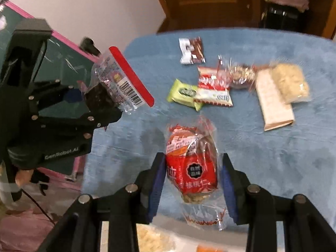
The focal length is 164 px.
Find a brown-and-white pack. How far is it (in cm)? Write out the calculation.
Location: (191, 51)
Edge pixels: (181, 51), (203, 50)
Span in the image = √((203 − 181)² + (51 − 50)²) = 22 px
Actual span ≈ 5.1 cm
Distance from the camera = focal length × actual span / span in the image = 164 × 5.1 / 22 = 38.0 cm
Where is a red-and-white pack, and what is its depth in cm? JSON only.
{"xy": [214, 88], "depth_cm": 29.9}
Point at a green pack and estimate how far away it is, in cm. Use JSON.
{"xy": [185, 94], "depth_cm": 31.6}
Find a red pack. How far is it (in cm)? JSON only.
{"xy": [191, 166], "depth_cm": 10.4}
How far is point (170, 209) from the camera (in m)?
0.25
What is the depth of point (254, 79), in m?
0.29
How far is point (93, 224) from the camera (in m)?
0.06
